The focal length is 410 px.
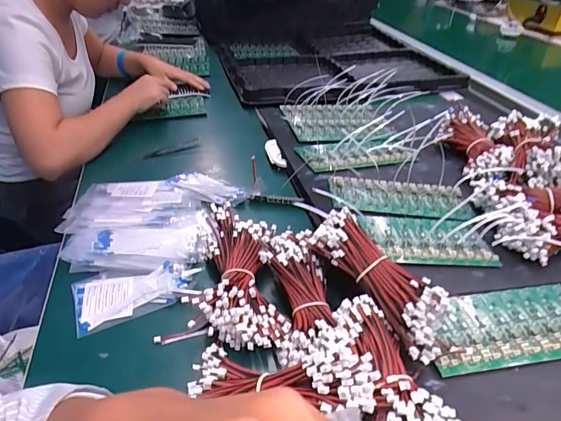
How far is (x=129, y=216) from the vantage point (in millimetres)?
556

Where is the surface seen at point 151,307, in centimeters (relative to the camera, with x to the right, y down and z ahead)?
(-14.8, 11.1, 45.6)

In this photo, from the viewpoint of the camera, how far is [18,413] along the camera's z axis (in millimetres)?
249

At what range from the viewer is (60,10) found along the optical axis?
77.8 centimetres

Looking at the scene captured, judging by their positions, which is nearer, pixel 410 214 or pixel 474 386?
pixel 474 386

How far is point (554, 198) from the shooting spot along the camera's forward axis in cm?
55.8

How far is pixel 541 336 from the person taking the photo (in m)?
0.43

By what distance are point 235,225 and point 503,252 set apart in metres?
0.33

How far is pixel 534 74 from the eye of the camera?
144.7 centimetres

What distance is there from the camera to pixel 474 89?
1.01 m

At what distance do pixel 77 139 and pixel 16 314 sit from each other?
368 mm

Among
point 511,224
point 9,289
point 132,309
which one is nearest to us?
point 132,309

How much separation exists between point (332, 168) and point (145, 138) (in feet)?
1.17

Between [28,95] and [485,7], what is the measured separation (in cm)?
194.5

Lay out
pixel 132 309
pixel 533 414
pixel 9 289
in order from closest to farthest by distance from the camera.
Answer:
pixel 533 414, pixel 132 309, pixel 9 289

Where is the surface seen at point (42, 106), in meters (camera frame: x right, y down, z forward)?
(-0.379, -0.167, 0.623)

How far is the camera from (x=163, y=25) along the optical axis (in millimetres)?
1337

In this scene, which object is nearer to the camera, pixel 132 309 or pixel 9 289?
pixel 132 309

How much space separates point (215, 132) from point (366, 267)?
0.49 meters

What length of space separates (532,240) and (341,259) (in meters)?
0.24

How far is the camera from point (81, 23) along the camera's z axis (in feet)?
2.89

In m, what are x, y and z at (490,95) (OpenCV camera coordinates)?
(0.498, -0.274, 1.017)

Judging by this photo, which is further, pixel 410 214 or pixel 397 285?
pixel 410 214
